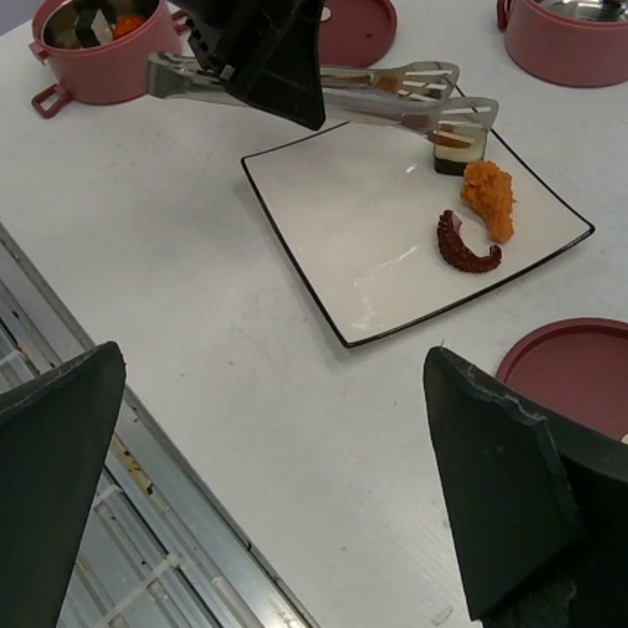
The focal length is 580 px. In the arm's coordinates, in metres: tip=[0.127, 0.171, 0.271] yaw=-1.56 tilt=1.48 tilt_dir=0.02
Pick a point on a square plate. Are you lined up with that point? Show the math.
Square plate: at (352, 197)
Spot straight below the gripper: (338, 548)
Error right in the picture: about 0.023 m
Error up in the picture: about 0.278 m
Picture right, in the arm's axes = (cos(yaw), sin(yaw)) = (cos(-1.56), sin(-1.56)) = (0.011, -1.000)
Picture up, in the arm's axes = (-sin(yaw), cos(yaw)) = (1.000, 0.011)
Move = error right * picture right + error up * picture up = 0.023 * (0.011, -1.000) + 0.278 * (1.000, 0.011) = (0.278, -0.020) m
Goal = tip + move = (0.127, 0.171) + (0.278, -0.020) = (0.405, 0.151) m
Distance to move = sqrt(0.278^2 + (-0.020)^2) = 0.279 m
Lined up (within 0.02 m)? 0.279 >= 0.02, so no
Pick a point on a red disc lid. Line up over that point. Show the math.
Red disc lid: at (611, 375)
Spot straight below the gripper: (338, 548)
Error right in the picture: about 0.192 m
Error up in the picture: about 0.106 m
Picture right, in the arm's axes = (cos(yaw), sin(yaw)) = (cos(-1.56), sin(-1.56)) = (0.011, -1.000)
Picture up, in the arm's axes = (-sin(yaw), cos(yaw)) = (1.000, 0.011)
Move = error right * picture right + error up * picture up = 0.192 * (0.011, -1.000) + 0.106 * (1.000, 0.011) = (0.108, -0.191) m
Goal = tip + move = (0.127, 0.171) + (0.108, -0.191) = (0.235, -0.020) m
Distance to move = sqrt(0.108^2 + (-0.191)^2) = 0.219 m
Already lined up (within 0.02 m)? 0.219 >= 0.02, so no
